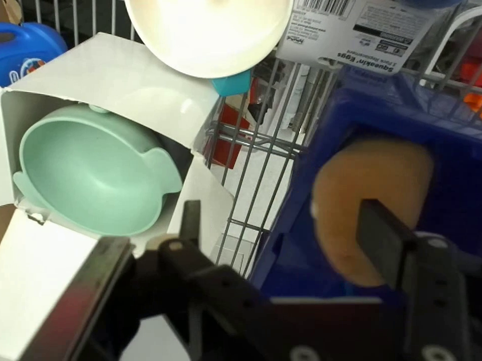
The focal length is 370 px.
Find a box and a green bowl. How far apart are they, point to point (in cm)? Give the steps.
Box: pixel (108, 74), depth: about 30.3 cm
Green bowl: pixel (99, 176), depth: about 32.7 cm
Offset in the image plane: about 8.5 cm
Depth offset = 32.7 - 30.3 = 2.4 cm
Straight-line distance = sqrt(offset in the image plane^2 + depth offset^2) = sqrt(8.5^2 + 2.4^2) = 8.8 cm
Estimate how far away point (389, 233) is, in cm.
13.9
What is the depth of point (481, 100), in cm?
31.6
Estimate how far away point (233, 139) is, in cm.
40.4
